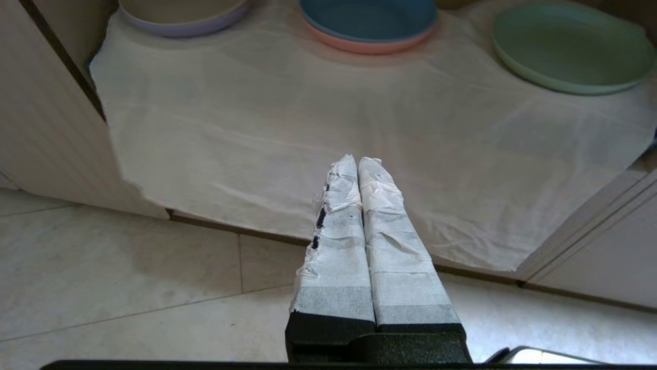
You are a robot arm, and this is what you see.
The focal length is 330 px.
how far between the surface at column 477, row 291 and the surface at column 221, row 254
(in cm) About 58.0 cm, straight-line.
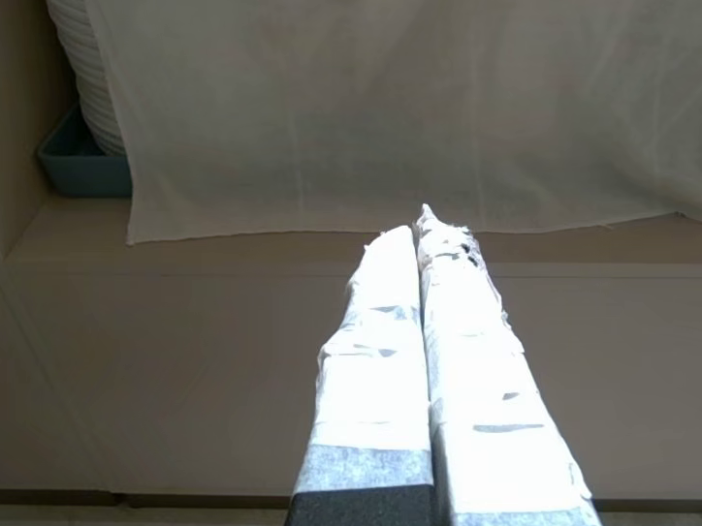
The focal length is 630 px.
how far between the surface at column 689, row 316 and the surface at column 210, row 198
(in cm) About 40.1 cm, straight-line.
